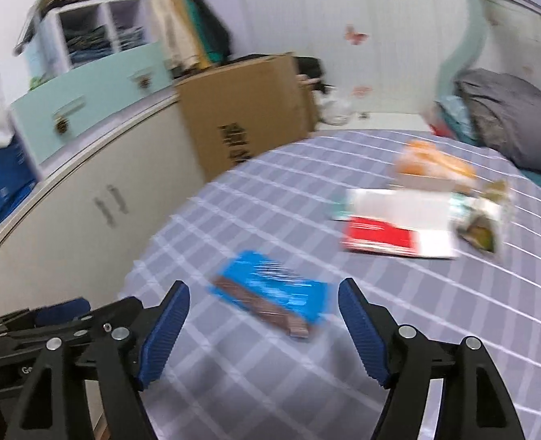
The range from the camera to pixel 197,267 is 9 in.
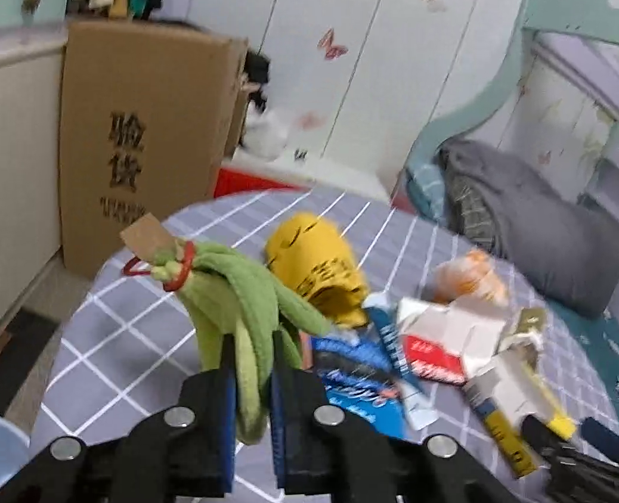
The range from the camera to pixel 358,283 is 10 in.
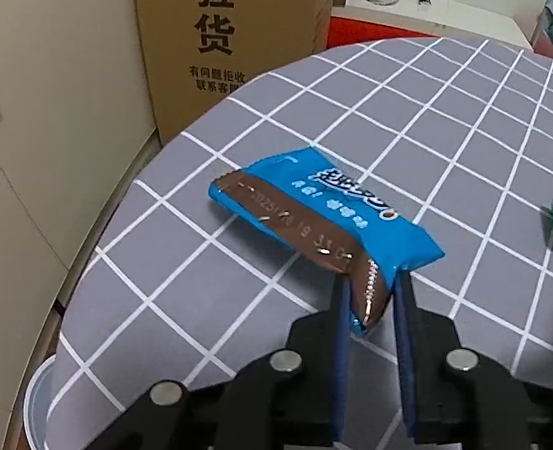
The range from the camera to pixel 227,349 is 5 in.
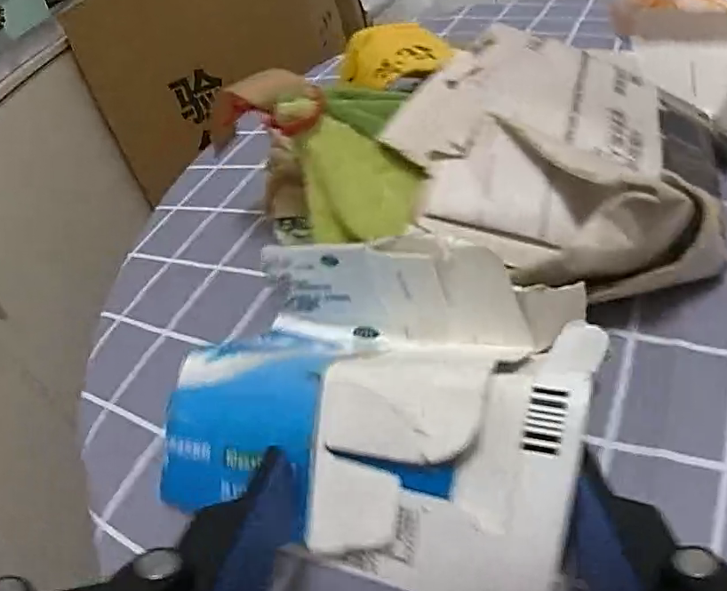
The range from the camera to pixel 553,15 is 15 in.
